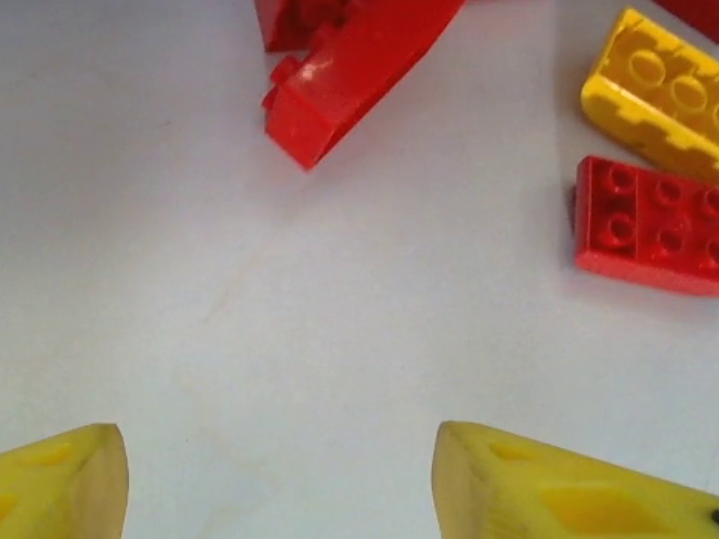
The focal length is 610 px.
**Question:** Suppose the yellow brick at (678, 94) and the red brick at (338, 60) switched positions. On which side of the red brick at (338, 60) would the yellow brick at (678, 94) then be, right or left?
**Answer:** Left

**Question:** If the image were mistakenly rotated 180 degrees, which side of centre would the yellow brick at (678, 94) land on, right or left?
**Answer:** Left

